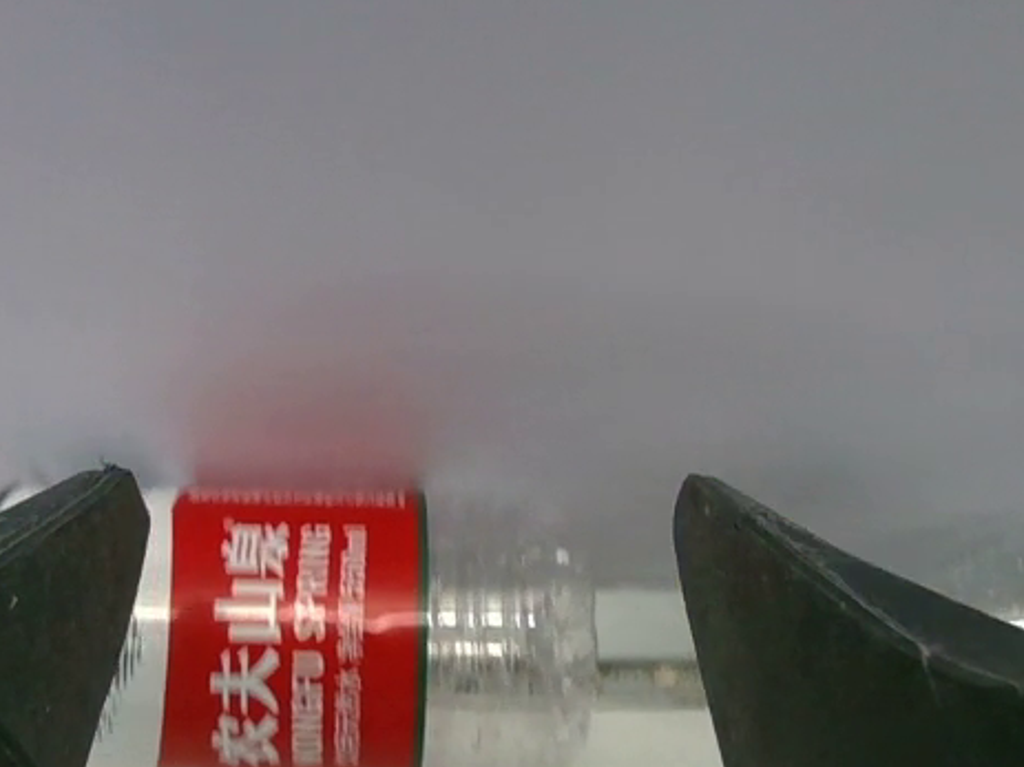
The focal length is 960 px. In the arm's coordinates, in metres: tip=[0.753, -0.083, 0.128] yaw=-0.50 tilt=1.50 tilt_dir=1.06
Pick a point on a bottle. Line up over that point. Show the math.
Bottle: at (361, 646)
Where the gripper would land: (395, 619)
Gap right in the picture ≈ -0.007 m
Gap up in the picture ≈ -0.005 m
Picture right, in the arm's axes = (cos(yaw), sin(yaw)) = (cos(-0.50), sin(-0.50)) = (0.878, -0.479)
Picture up, in the arm's axes = (-sin(yaw), cos(yaw)) = (0.479, 0.878)
Move = gap right * picture right + gap up * picture up = -0.007 * (0.878, -0.479) + (-0.005) * (0.479, 0.878) = (-0.009, -0.001) m
New position = tip + move = (0.753, -0.083) + (-0.009, -0.001) = (0.744, -0.084) m
Length of the move = sqrt((-0.009)^2 + (-0.001)^2) = 0.009 m
Lined up to begin with (within 0.02 m)? 0.009 < 0.02, so yes
